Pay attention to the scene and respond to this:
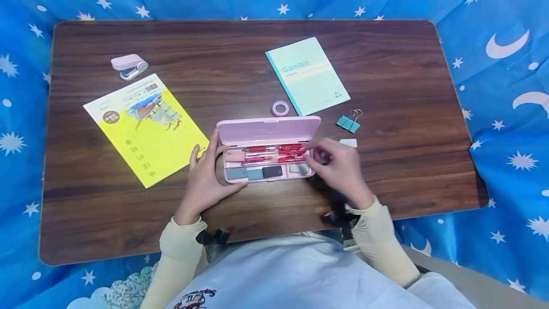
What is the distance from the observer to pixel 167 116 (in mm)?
464

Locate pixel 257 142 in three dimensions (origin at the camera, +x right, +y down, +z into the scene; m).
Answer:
(-0.032, -0.030, 0.466)

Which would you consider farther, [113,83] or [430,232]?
[430,232]

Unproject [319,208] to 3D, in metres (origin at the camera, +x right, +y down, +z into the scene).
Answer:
(0.108, 0.138, 0.465)

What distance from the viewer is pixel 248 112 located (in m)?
0.494

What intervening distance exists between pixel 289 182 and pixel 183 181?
234 millimetres

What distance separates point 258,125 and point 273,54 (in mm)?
229

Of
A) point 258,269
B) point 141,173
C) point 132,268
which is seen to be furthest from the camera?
point 132,268

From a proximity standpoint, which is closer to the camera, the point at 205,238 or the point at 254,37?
the point at 205,238

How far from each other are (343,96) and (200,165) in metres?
0.387

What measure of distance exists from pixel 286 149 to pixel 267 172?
7.5 centimetres

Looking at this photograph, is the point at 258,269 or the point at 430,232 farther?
the point at 430,232

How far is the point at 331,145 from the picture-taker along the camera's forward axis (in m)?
0.376

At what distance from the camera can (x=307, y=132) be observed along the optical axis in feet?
1.540

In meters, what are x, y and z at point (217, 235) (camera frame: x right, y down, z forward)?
(-0.107, 0.181, 0.410)

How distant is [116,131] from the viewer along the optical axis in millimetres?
446

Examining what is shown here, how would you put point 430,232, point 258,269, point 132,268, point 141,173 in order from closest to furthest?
point 258,269
point 141,173
point 132,268
point 430,232

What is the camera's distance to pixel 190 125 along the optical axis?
0.466 m

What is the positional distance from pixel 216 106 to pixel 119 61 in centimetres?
21.8

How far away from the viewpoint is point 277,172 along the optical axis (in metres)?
0.460

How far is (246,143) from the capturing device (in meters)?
0.463

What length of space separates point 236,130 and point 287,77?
0.669ft

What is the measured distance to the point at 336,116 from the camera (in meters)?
0.510
